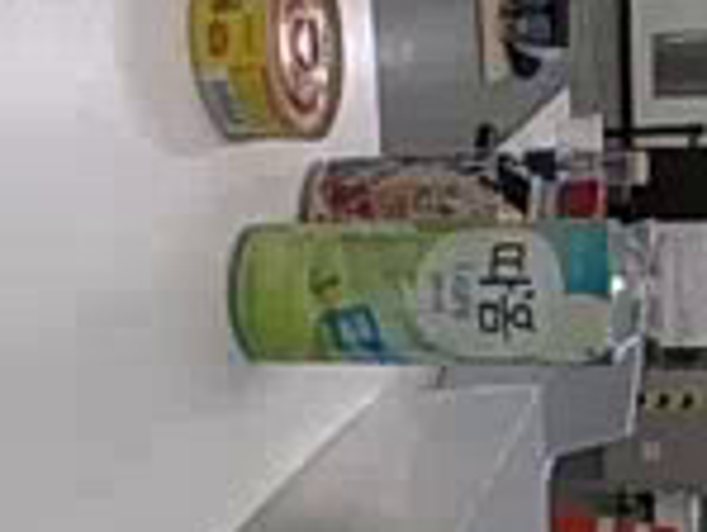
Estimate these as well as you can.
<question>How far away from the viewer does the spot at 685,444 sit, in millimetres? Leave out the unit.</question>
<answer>7916</answer>
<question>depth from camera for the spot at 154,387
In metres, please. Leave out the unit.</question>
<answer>0.355</answer>
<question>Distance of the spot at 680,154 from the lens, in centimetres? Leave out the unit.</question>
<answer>996.2</answer>
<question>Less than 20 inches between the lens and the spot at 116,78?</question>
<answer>Yes.</answer>
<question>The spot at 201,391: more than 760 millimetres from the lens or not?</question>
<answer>No.</answer>
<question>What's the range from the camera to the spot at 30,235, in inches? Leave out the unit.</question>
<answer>11.6</answer>
